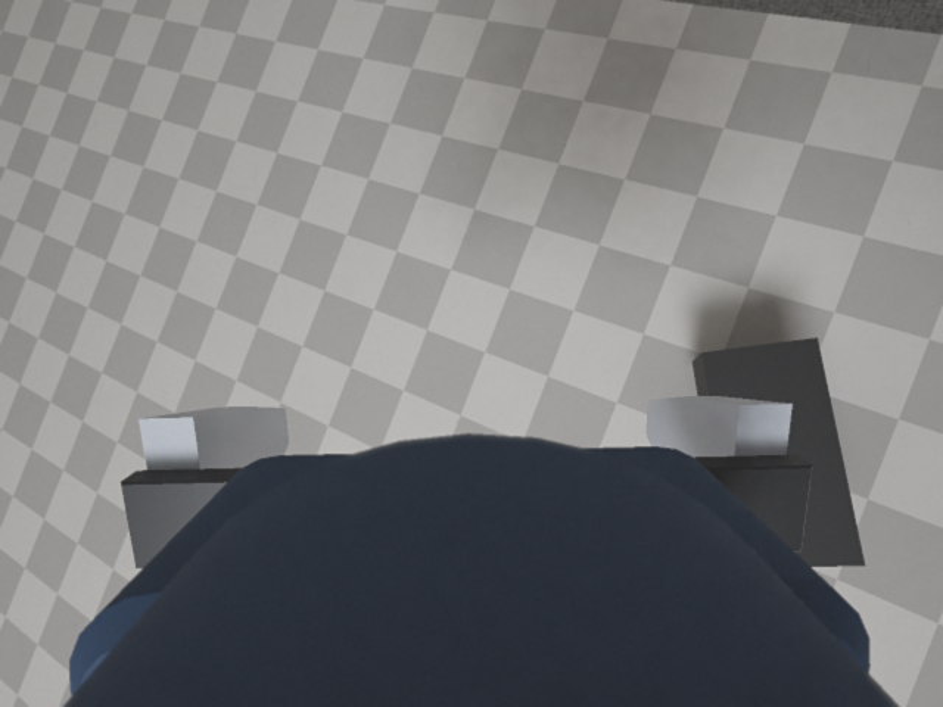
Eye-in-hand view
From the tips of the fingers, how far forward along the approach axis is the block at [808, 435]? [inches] 2.3
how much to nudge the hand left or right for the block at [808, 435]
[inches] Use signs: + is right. 5.8
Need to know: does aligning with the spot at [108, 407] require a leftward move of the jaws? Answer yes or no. Yes.
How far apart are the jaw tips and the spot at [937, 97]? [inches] 11.6
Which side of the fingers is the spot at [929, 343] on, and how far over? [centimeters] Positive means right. 22.1
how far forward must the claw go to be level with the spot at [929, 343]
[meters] 0.089
